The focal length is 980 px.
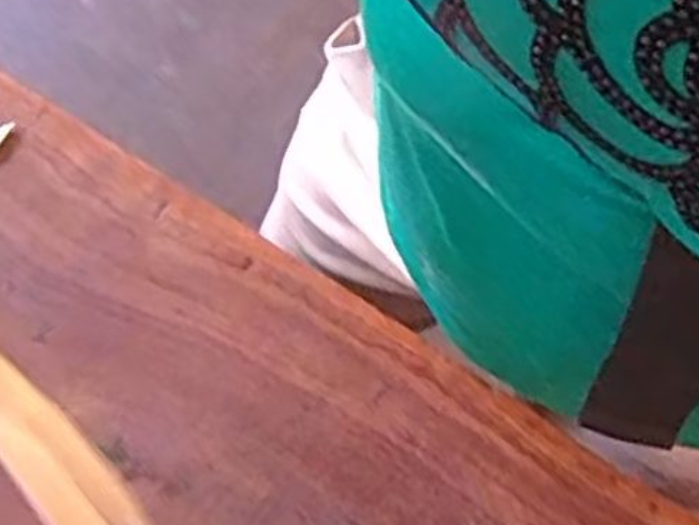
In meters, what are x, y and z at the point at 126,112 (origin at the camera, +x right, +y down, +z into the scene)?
(-0.306, -0.206, 1.330)

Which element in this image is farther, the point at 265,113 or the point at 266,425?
the point at 265,113

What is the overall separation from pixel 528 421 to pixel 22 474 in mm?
254

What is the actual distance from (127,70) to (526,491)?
100.7 cm

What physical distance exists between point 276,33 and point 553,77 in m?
1.191

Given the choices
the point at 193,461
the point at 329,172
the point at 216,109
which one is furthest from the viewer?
the point at 216,109

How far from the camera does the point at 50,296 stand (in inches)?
20.49

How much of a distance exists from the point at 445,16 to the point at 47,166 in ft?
1.256

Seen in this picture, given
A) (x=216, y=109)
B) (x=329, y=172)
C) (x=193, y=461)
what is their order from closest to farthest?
(x=193, y=461) < (x=329, y=172) < (x=216, y=109)

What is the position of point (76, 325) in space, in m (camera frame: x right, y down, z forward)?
(-0.145, 0.033, 0.515)

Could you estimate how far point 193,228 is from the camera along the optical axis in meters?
0.546

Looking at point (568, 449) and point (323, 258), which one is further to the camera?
point (323, 258)

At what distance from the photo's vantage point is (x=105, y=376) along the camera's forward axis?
1.660 feet

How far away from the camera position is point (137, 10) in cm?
140.0

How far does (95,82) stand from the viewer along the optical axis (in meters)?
1.331

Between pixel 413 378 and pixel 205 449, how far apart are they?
11.4cm

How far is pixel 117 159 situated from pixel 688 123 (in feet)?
1.374

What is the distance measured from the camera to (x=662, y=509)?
1.668ft

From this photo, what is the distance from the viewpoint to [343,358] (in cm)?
51.8

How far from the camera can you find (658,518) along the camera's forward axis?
506 millimetres

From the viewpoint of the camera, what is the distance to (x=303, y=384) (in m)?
0.510

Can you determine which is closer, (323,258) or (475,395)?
(475,395)

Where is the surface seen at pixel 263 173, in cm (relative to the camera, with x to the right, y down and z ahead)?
(-11.4, -11.7, 129.6)
